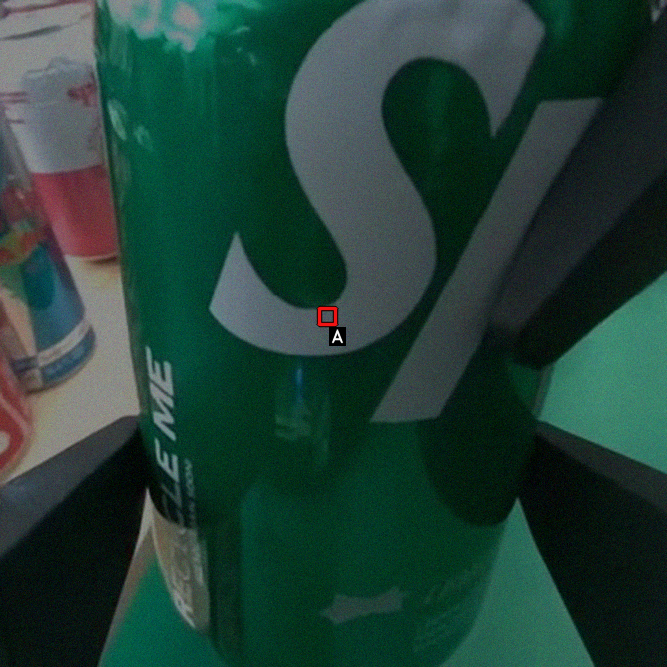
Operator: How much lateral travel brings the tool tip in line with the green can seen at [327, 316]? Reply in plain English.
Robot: The left/right gap between the gripper fingers and the green can seen at [327, 316] measures 0.2in to the left.
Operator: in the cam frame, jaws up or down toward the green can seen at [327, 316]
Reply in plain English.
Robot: In the gripper's camera frame, the direction toward the green can seen at [327, 316] is up.
